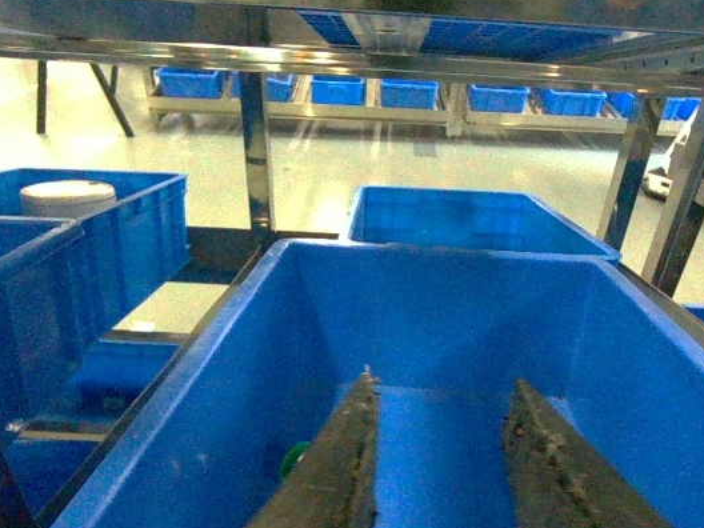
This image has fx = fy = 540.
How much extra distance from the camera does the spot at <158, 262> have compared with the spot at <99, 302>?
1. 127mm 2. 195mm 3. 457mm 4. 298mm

2.

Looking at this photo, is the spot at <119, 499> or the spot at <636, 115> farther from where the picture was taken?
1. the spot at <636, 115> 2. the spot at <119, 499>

1.

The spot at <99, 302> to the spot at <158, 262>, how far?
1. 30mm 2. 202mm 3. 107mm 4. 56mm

2.

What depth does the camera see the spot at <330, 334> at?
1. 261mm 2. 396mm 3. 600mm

3.

